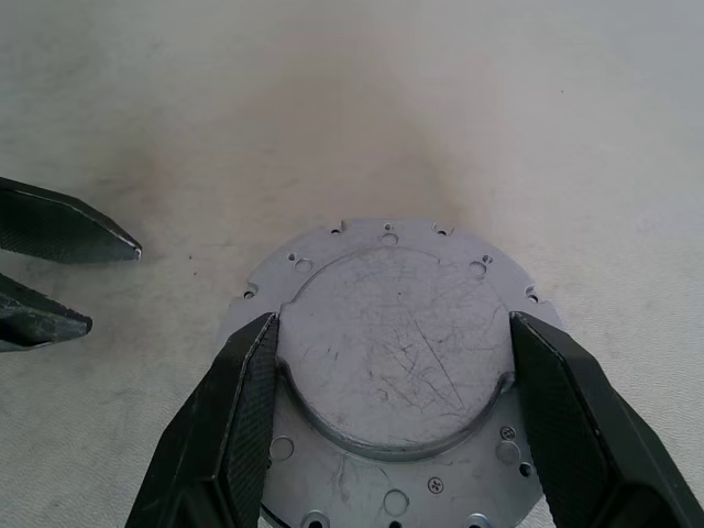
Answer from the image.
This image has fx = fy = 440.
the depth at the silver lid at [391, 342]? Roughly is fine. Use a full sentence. Looking through the camera, the silver lid at [391, 342] is about 96mm away.
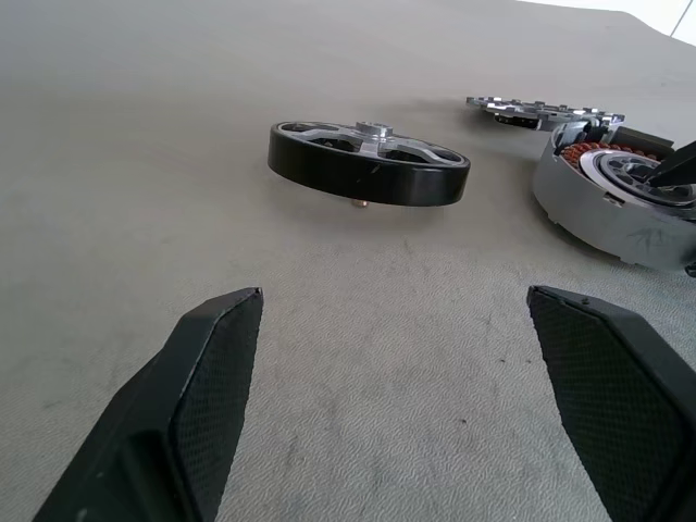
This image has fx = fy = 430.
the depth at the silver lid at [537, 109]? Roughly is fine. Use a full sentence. Looking through the camera, the silver lid at [537, 109] is about 265mm away.
